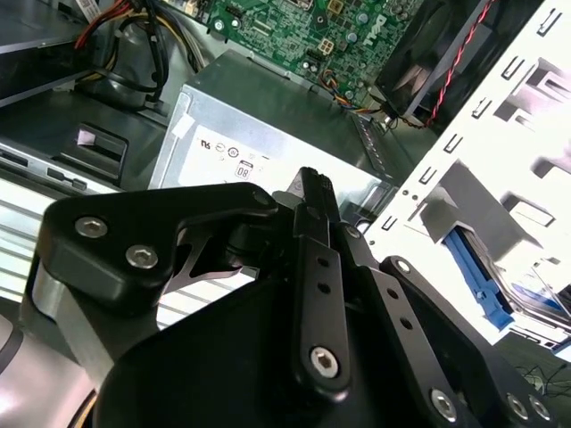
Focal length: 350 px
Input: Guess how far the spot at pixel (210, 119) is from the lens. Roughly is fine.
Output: 8 in.
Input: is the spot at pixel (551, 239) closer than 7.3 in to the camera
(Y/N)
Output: N.
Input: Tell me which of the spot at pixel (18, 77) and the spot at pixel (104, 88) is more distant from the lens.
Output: The spot at pixel (104, 88).
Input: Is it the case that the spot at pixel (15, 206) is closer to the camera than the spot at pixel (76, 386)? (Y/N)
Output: Y.
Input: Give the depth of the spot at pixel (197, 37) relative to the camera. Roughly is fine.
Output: 12 in.
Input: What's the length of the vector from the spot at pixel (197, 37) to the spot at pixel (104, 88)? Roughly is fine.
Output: 4 in.
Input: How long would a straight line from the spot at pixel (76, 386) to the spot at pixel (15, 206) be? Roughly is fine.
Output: 10 in.
